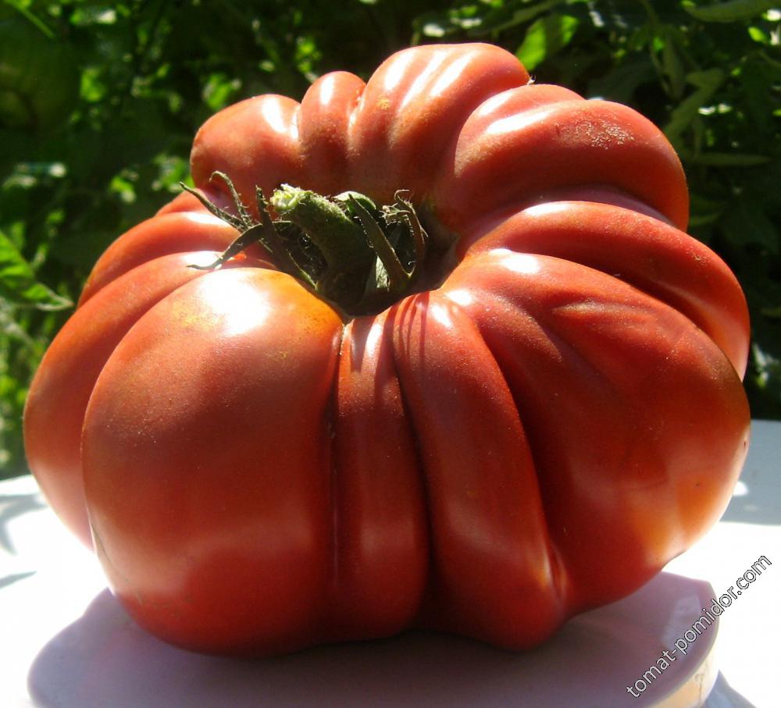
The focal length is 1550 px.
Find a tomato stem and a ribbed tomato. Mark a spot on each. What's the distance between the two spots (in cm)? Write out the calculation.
Tomato stem: pixel (332, 242), depth ~ 27.7 cm
Ribbed tomato: pixel (402, 378), depth ~ 25.8 cm
Gap across the image ~ 2.7 cm
Depth gap = 27.7 - 25.8 = 1.9 cm
Total distance = sqrt(gap across the image**2 + depth gap**2) = sqrt(2.7**2 + 1.9**2) = 3.3 cm
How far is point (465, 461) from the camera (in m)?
0.25
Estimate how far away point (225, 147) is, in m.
0.30
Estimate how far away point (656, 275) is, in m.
0.27
